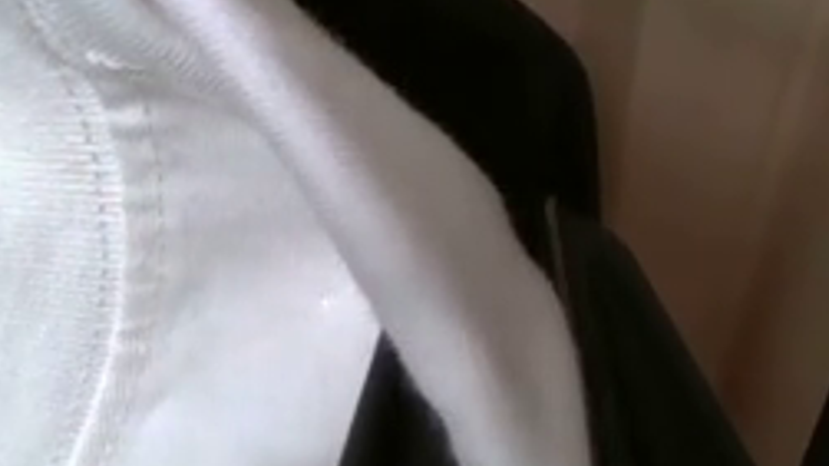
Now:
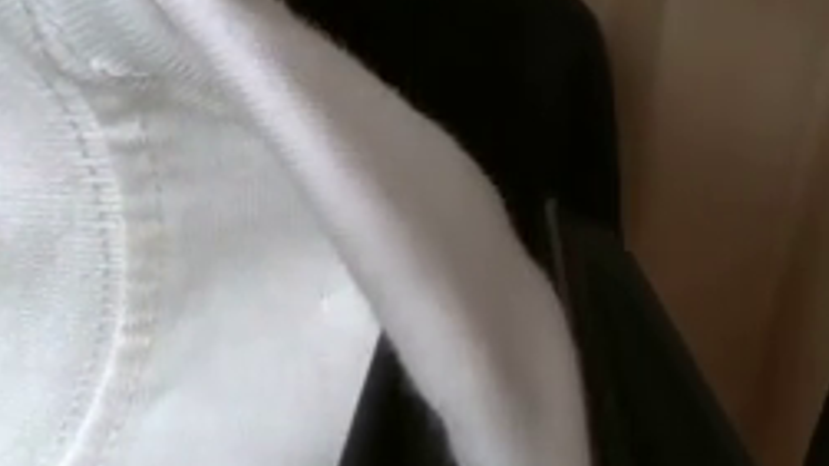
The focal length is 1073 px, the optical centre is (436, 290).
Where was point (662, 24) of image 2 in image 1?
[630, 60]
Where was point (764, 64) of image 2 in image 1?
[730, 102]
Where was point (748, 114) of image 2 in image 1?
[713, 149]
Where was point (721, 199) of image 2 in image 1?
[686, 232]
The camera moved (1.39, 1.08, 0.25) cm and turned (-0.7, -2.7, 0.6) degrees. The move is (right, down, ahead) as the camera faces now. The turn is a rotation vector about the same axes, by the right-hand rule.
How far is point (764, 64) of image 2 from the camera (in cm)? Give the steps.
In image 1: (730, 102)
Lens distortion: small
With the camera's turn undone = (730, 102) rotated by (0.7, 2.7, -0.6) degrees = (784, 82)
Shift in x = 784 - 764 = 20 px
Pixels from centre = 784 - 436 = 348 px
Depth = (focal length · move right - pixels from centre · move ahead) / shift = (1073 · 1.39 - 348 · 0.25) / 20 = (1491.47 - 87) / 20 = 1404.47 / 20 = 70.2 cm
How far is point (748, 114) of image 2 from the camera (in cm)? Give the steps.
In image 1: (713, 149)
Lens distortion: small
With the camera's turn undone = (713, 149) rotated by (0.7, 2.7, -0.6) degrees = (767, 130)
Shift in x = 767 - 748 = 19 px
Pixels from centre = 767 - 436 = 331 px
Depth = (focal length · move right - pixels from centre · move ahead) / shift = (1073 · 1.39 - 331 · 0.25) / 19 = (1491.47 - 82.75) / 19 = 1408.72 / 19 = 74.1 cm
